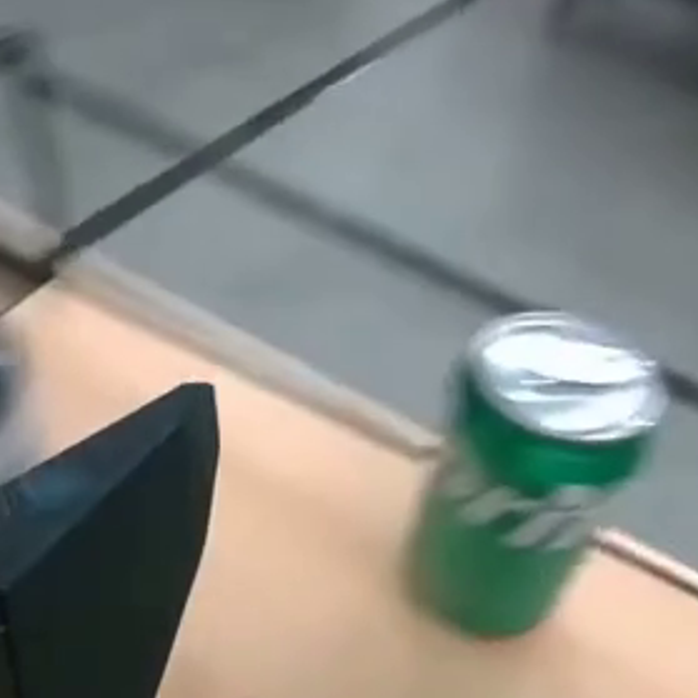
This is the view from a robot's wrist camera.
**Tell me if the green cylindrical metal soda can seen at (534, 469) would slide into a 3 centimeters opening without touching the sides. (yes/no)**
No

